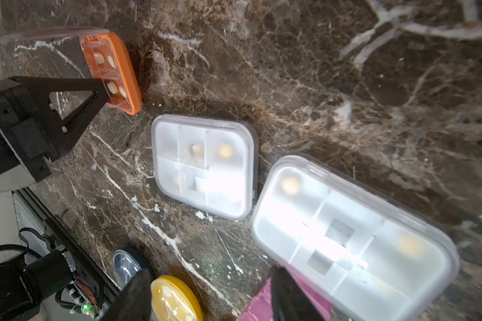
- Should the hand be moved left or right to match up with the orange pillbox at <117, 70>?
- Should be left.
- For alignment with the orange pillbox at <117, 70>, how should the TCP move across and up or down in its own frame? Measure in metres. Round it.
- It's 0.09 metres to the left and 0.05 metres up.
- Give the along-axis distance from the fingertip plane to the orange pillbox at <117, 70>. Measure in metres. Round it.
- Roughly 0.15 metres.
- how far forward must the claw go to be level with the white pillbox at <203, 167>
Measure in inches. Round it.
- Roughly 4 inches ahead of the tips.
